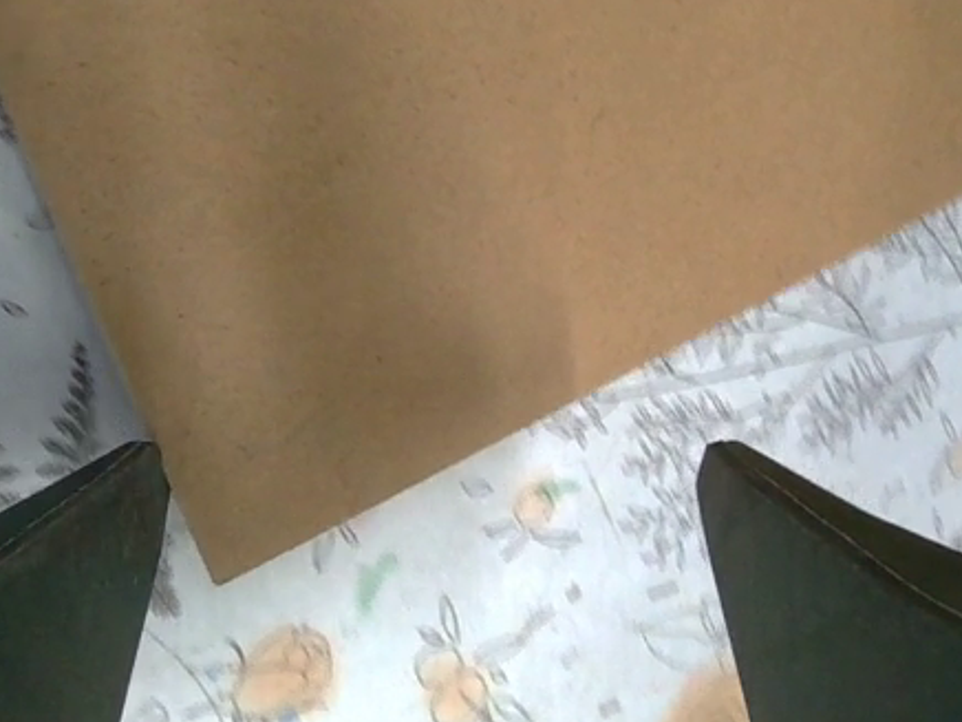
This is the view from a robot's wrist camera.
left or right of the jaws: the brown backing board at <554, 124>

Right, that's it.

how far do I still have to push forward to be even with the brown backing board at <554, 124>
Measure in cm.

Close to 6.1 cm.

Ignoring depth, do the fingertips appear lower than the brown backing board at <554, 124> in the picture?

Yes.

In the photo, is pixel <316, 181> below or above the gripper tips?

Pixel <316, 181> appears above the gripper tips in the photo.

